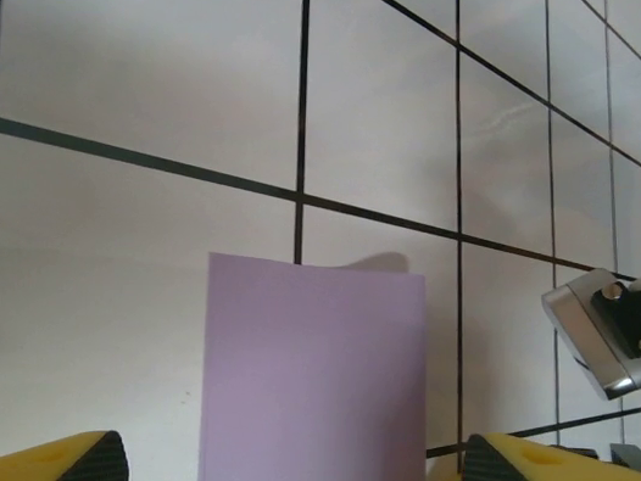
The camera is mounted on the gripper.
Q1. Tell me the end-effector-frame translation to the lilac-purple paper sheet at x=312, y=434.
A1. right: 0.007 meters, then down: 0.054 meters, then forward: 0.061 meters

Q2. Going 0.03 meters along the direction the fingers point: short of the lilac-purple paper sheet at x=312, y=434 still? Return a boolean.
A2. true

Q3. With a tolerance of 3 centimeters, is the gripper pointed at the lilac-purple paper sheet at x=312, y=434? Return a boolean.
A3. false

